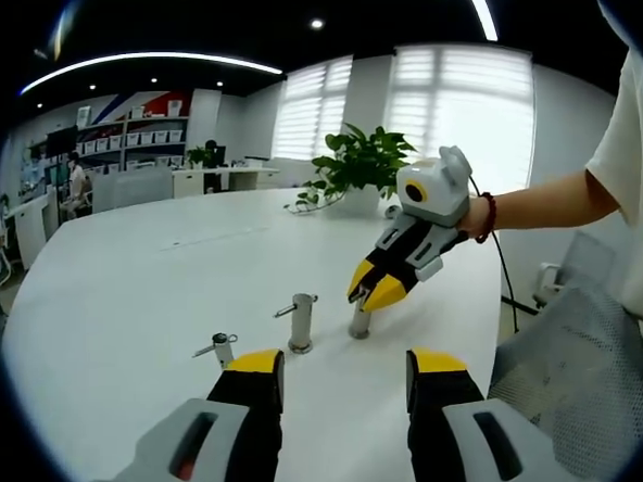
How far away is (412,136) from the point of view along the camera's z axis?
2.286 meters

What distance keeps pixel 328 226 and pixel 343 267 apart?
0.271 m

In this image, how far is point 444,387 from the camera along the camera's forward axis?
0.206ft

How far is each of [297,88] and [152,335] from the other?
4.481 metres

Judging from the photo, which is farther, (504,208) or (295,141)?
(295,141)

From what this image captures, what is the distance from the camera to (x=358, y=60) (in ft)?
8.294

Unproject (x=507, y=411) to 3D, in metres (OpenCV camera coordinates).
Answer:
(0.056, 0.052, 0.037)

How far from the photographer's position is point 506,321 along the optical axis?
1.409 meters

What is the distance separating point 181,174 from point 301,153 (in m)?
1.990

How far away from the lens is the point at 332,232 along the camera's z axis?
0.627 meters

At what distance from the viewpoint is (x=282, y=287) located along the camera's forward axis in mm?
344

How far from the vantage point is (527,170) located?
1.447 meters

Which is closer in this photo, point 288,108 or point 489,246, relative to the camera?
point 489,246

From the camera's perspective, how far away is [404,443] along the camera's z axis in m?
0.122

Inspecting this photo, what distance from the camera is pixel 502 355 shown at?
21.0 centimetres

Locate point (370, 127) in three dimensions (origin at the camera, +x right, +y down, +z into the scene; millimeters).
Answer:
(597, -1447, 2615)

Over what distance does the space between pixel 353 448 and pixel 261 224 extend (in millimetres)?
583

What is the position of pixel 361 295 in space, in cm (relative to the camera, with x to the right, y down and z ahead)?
(4.2, 5.8, 23.8)

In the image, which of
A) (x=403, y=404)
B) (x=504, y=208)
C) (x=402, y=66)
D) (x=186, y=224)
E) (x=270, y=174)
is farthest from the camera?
(x=270, y=174)

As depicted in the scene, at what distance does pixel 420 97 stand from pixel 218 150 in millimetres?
3037

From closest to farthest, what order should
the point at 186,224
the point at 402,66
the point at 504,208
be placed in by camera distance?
the point at 504,208
the point at 186,224
the point at 402,66

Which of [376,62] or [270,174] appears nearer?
[376,62]

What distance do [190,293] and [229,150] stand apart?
5572 mm
